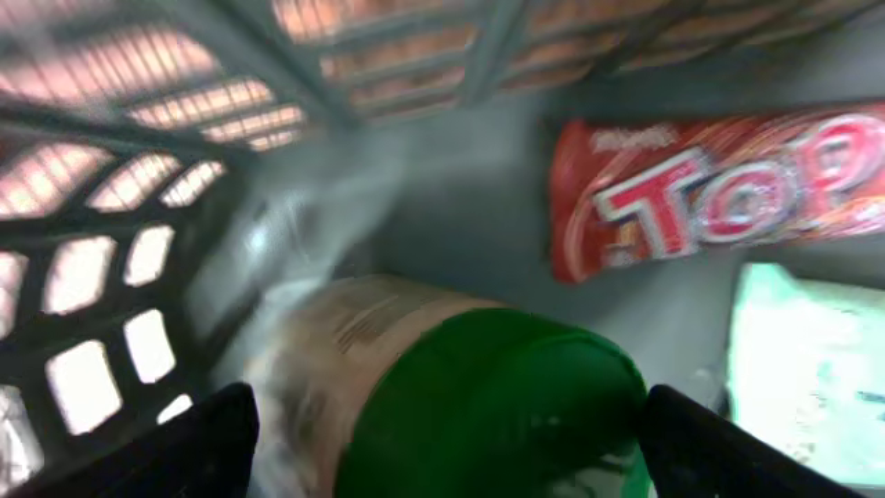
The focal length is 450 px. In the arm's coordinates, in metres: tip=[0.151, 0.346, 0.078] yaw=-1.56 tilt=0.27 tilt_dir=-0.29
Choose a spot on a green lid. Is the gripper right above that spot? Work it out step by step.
Green lid: at (512, 407)
Spot straight below the gripper: (441, 408)
Offset right in the picture ≈ 0.010 m
Offset up in the picture ≈ 0.012 m
Picture right, in the arm's axes = (cos(yaw), sin(yaw)) = (cos(-1.56), sin(-1.56)) = (0.011, -1.000)
Picture up, in the arm's axes = (-sin(yaw), cos(yaw)) = (1.000, 0.011)
Move = offset right × picture right + offset up × picture up = 0.010 × (0.011, -1.000) + 0.012 × (1.000, 0.011) = (0.012, -0.010) m
Goal = tip + move = (0.151, 0.346) + (0.012, -0.010) = (0.163, 0.336) m
Length of the move = √(0.012² + (-0.010)²) = 0.016 m
Lined up (within 0.02 m)? 0.016 < 0.02, so yes
